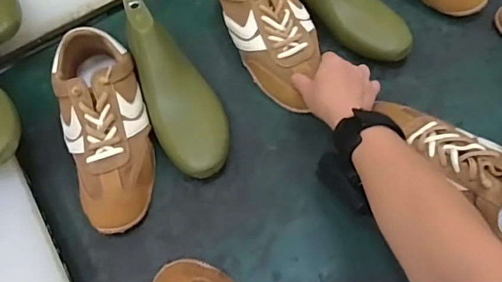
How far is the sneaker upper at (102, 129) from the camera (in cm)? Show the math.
Edge pixels: (81, 26), (133, 228)
Real span ≈ 24.3 cm
Span in the image = √((133 − 81)² + (228 − 26)²) = 209 px
Focal length ≈ 460 px
Distance = focal length × real span ÷ span in the image = 460 × 24.3 ÷ 209 = 53.5 cm
